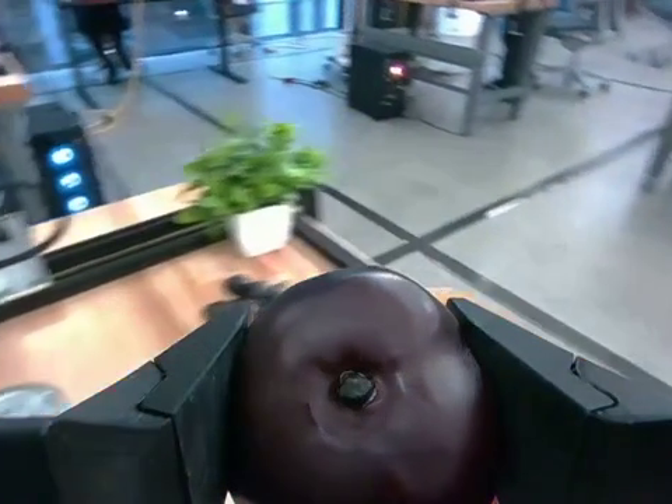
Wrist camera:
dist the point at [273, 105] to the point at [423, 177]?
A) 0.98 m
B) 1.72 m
B
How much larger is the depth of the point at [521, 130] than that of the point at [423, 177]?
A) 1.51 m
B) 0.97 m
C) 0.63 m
C
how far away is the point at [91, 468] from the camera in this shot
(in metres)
0.04 m
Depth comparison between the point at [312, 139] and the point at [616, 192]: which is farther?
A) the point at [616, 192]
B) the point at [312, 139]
B
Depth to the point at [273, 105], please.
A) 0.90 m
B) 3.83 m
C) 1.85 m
B
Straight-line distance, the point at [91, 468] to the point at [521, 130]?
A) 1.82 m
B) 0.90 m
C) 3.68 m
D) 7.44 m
C
